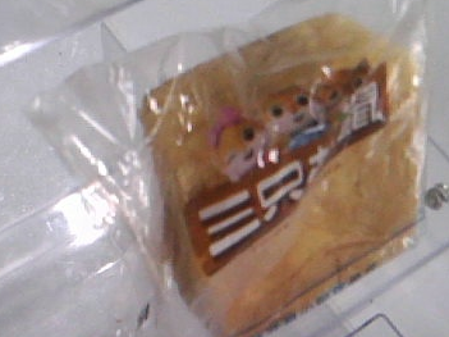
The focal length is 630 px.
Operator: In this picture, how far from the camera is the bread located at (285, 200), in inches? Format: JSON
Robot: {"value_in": 6.0}
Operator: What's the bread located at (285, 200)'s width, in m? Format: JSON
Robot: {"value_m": 0.075}
